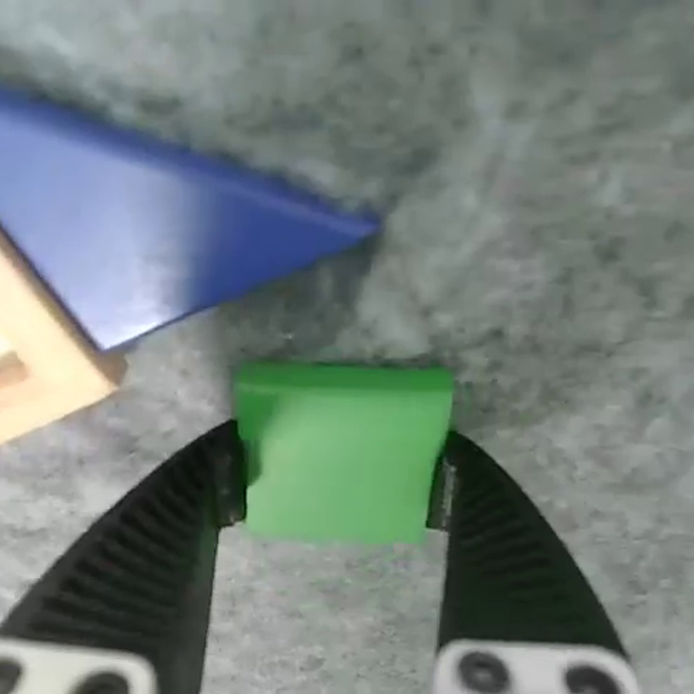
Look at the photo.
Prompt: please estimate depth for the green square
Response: 11.8 centimetres

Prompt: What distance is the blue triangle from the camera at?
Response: 10.1 centimetres

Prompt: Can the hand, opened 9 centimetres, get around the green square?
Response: yes

